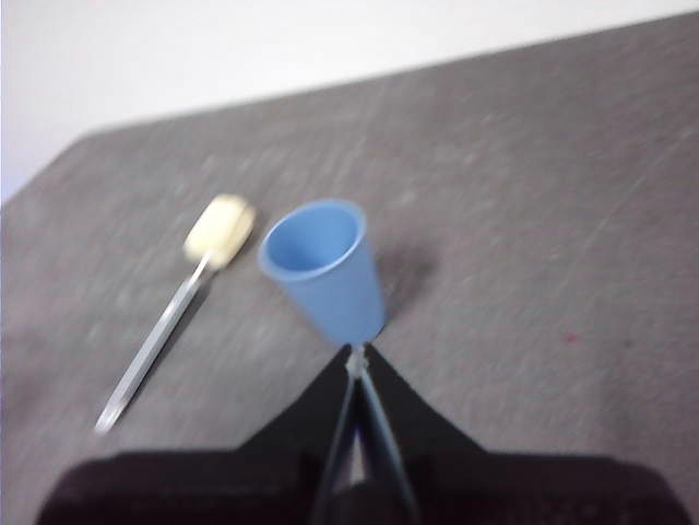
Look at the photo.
Which horizontal direction in the frame leads the brush at column 180, row 301 to the cup at column 326, row 270?
Right.
Moving the gripper 20 centimetres ahead, are its fingertips left short of the brush at column 180, row 301?
Yes.
Quick one: is the cup at column 326, row 270 farther from the lens than the brush at column 180, row 301, or closer?
Closer.
